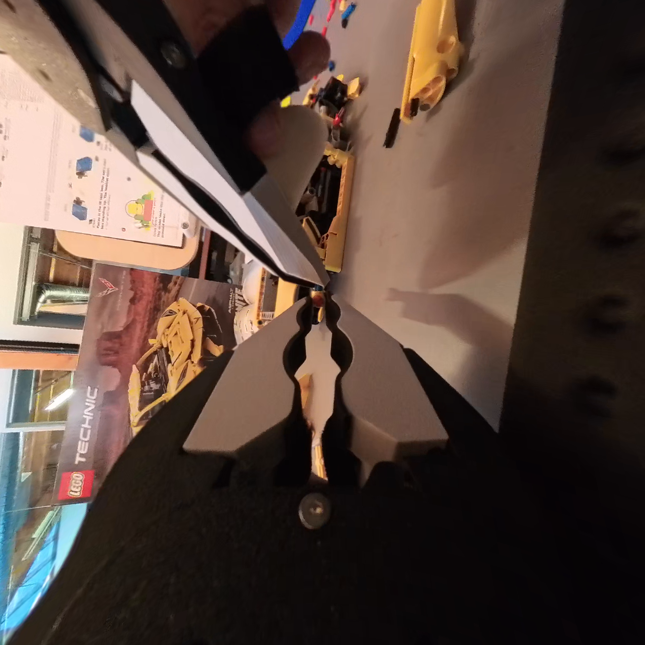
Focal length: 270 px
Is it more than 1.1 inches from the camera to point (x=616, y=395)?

yes

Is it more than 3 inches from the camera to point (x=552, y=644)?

no

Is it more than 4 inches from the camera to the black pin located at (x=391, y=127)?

yes

